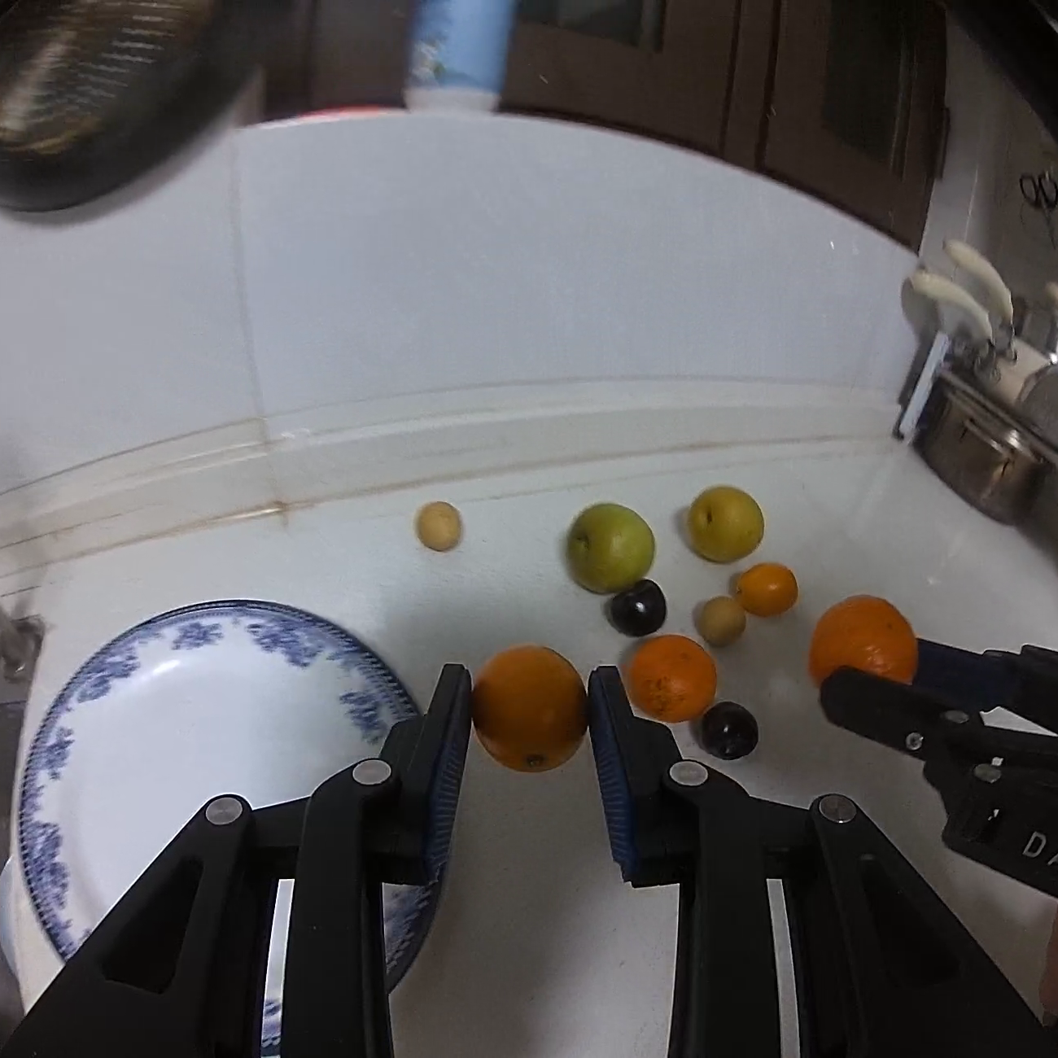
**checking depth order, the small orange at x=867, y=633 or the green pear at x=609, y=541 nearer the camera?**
the small orange

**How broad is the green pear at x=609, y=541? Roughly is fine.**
5 centimeters

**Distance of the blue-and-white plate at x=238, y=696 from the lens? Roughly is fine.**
20 centimeters

